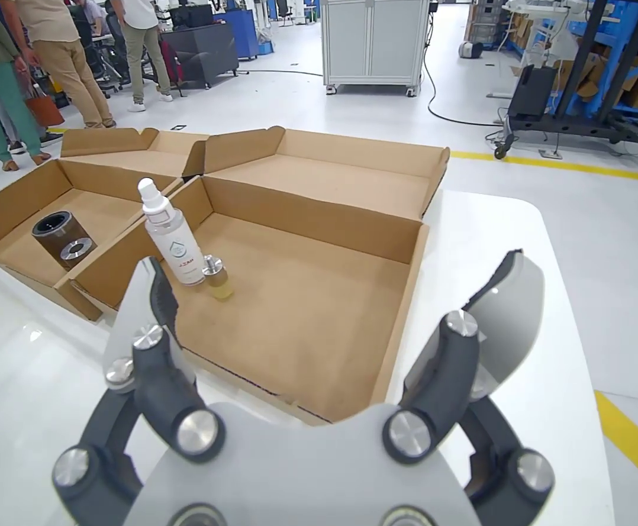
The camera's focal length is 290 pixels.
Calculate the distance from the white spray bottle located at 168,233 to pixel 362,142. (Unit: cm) 37.6
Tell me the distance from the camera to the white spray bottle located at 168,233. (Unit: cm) 29.0
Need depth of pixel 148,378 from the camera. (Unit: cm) 7.3
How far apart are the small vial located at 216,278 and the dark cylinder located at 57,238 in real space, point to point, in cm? 22.1
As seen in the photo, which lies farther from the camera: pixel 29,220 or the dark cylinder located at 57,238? pixel 29,220
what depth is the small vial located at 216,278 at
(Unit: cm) 31.1
